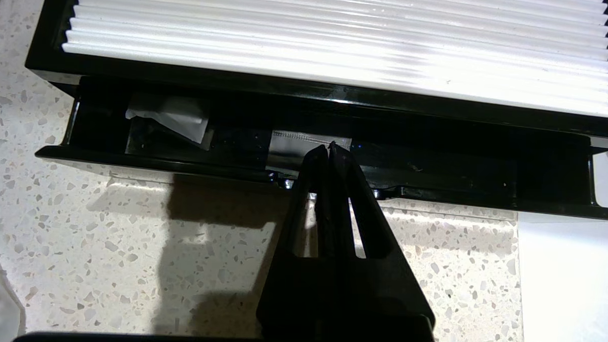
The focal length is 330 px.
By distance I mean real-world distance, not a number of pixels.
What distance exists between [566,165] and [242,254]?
148mm

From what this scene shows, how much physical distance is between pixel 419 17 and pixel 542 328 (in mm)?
170

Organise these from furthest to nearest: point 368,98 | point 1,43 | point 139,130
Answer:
1. point 1,43
2. point 139,130
3. point 368,98

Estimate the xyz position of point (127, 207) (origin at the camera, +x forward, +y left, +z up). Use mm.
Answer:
(165, 89, -19)

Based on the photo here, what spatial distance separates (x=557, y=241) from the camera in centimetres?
18.0

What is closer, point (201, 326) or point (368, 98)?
point (368, 98)

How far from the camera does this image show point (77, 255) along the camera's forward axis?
0.159m

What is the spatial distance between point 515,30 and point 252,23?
0.096 meters

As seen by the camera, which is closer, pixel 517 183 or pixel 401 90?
pixel 401 90

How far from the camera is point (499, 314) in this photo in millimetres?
165

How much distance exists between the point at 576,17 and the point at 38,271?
10.07 inches

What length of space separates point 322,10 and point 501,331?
0.172 meters

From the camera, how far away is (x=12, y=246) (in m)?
0.158

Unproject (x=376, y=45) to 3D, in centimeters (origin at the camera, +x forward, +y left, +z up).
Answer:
(11.5, -2.5, 4.4)

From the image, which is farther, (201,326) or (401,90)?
(201,326)

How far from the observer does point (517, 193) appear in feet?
0.535

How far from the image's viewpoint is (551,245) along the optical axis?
17.9 centimetres

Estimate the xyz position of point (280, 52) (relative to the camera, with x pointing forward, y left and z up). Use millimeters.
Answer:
(113, 8, 41)

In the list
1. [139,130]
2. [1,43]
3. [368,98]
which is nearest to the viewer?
[368,98]

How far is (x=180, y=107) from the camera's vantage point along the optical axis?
0.480 ft

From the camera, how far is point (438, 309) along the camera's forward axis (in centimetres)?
16.4

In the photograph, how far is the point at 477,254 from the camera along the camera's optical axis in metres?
0.171

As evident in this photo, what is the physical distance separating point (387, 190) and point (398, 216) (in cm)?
5.5
